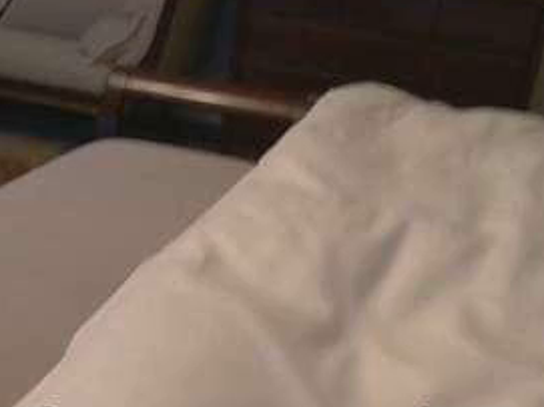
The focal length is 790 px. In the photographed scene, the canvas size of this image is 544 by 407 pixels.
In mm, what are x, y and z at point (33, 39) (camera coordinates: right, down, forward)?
(-1010, -695, 3302)

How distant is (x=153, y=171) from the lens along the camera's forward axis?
152.4 cm

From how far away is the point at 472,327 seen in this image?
0.599 meters

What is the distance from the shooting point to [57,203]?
49.88 inches

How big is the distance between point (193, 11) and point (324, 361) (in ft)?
9.027

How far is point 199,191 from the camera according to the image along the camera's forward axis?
1.448 metres

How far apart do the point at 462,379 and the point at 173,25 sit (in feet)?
8.732

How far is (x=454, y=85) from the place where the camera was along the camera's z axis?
307.1 centimetres

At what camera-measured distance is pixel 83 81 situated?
9.946 feet

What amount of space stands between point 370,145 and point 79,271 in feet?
1.553

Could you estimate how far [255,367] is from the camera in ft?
1.408

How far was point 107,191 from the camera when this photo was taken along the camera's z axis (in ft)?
4.482

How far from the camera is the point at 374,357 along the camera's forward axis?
0.525 metres

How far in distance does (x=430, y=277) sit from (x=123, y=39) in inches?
102.84

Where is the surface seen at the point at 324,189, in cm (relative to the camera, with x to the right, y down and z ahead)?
(5.1, -1.3, 81.6)

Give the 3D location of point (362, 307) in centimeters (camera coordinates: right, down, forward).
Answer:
(6.7, 7.9, 60.5)

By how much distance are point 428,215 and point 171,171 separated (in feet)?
2.657
